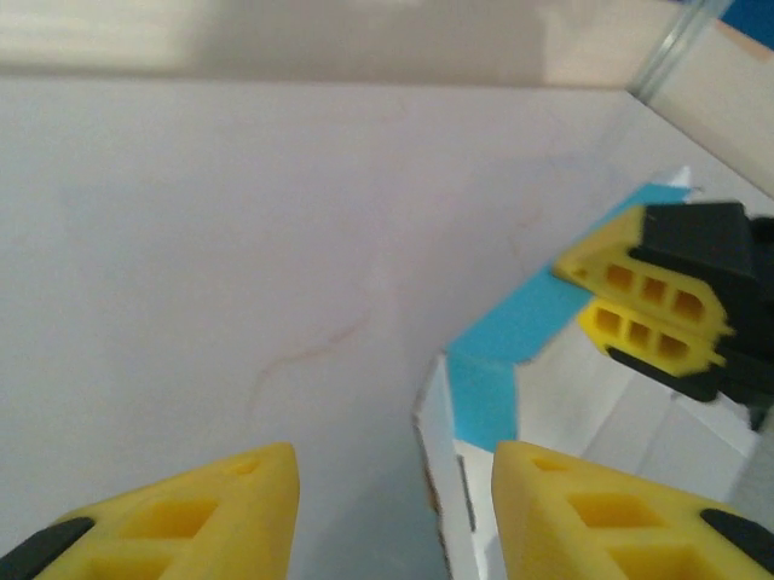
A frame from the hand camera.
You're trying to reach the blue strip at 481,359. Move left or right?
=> right
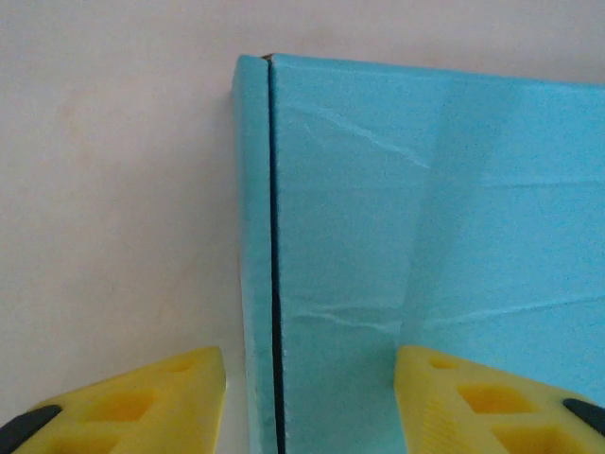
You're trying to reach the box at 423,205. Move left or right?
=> right
